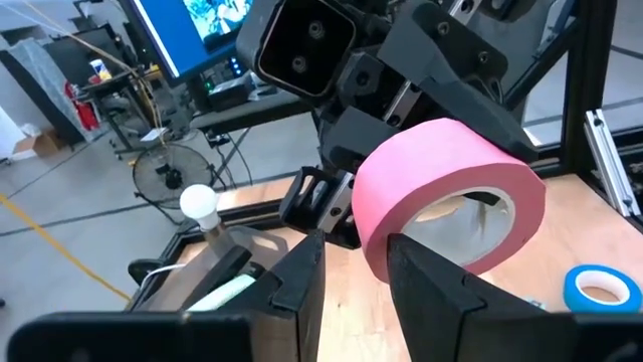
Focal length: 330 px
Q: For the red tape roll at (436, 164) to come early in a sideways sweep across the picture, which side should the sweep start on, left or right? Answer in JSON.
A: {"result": "right"}
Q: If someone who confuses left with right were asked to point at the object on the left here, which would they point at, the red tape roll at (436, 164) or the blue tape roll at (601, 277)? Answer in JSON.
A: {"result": "the blue tape roll"}
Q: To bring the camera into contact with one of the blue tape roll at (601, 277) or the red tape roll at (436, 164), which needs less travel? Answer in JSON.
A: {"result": "the red tape roll"}
